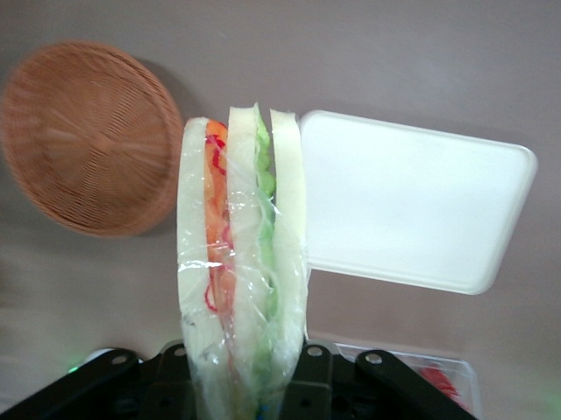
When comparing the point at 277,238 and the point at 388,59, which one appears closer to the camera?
the point at 277,238

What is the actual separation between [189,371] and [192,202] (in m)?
0.053

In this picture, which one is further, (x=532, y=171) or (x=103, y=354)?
(x=532, y=171)

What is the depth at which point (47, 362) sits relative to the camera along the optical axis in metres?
0.697

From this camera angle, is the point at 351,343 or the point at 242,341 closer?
the point at 242,341

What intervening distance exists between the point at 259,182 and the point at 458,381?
726mm

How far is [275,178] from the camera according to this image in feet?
0.394

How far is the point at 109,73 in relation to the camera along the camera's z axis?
51.1 cm

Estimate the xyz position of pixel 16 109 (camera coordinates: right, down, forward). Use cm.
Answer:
(-40.1, -15.8, 50.8)

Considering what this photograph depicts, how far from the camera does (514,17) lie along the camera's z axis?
1.567 ft

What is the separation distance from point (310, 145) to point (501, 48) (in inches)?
12.10

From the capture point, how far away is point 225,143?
0.119 meters

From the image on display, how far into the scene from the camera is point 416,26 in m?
0.488

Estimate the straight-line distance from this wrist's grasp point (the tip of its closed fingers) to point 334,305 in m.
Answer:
0.489

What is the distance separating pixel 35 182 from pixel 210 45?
1.172ft

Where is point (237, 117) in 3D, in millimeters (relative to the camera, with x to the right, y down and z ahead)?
(-16, -35, 122)

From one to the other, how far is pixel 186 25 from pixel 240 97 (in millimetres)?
129

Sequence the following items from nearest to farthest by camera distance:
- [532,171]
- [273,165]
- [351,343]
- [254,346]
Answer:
[254,346]
[273,165]
[532,171]
[351,343]

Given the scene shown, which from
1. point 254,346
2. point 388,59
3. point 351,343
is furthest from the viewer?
point 351,343

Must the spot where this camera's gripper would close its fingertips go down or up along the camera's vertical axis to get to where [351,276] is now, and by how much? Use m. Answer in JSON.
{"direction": "down", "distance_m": 0.059}

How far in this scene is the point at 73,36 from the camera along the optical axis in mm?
515

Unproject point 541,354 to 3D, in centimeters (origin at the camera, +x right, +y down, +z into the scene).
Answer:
(48.3, 26.3, 63.3)

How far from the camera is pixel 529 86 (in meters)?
0.502

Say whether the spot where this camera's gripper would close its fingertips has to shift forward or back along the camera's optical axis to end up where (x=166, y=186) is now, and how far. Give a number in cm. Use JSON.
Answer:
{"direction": "forward", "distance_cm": 39.1}

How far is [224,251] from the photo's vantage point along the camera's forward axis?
0.355 feet

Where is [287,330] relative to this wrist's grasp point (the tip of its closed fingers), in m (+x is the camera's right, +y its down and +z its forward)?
(0.013, -0.016, -0.058)

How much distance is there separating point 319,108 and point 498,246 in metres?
0.383
